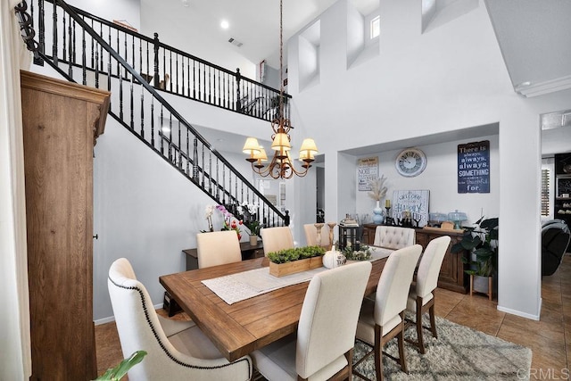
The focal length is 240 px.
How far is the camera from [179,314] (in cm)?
278

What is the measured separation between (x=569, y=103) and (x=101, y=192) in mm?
4976

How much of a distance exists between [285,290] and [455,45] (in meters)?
3.90

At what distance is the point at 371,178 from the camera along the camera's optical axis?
5055 mm

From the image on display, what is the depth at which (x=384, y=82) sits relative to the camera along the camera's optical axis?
4.07 meters

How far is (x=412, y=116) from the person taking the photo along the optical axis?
3734mm

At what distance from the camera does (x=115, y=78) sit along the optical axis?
3.35 metres

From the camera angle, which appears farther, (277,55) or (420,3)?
(277,55)

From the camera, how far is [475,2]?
332cm

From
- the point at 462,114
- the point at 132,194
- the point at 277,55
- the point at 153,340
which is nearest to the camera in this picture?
the point at 153,340

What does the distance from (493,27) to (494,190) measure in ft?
9.26

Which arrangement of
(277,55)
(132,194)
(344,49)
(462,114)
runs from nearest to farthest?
(132,194) → (462,114) → (344,49) → (277,55)

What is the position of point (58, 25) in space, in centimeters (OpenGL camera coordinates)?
(-360, 262, -388)

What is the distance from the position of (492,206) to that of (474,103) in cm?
158

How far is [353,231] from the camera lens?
2521 millimetres

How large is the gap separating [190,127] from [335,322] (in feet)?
9.35

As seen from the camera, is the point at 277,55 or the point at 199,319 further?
the point at 277,55

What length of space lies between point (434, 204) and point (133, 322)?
4.54m

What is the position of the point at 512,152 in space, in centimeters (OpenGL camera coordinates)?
(266, 45, -287)

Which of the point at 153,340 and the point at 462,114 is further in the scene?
the point at 462,114

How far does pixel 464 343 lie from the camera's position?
7.47 feet

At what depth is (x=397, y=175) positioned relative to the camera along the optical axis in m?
4.68

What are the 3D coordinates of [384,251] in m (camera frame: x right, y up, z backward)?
(1.12, -0.68, -2.76)
